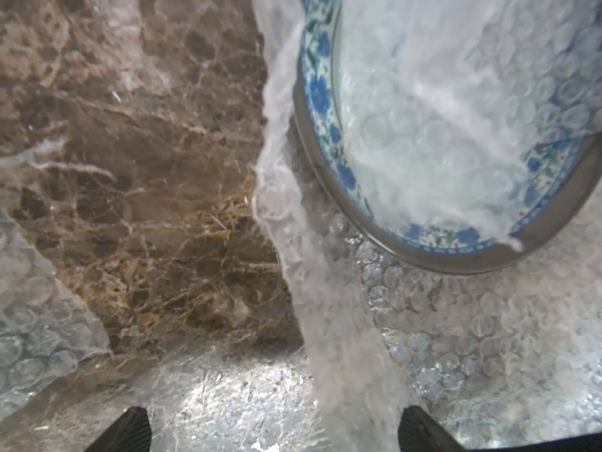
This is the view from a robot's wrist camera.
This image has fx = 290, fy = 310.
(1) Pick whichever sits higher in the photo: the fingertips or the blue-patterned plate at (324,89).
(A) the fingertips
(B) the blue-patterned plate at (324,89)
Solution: B
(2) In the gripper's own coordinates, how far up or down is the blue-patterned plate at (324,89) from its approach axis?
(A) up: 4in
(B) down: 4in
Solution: A
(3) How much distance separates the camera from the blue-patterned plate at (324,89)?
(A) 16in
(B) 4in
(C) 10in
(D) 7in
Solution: B
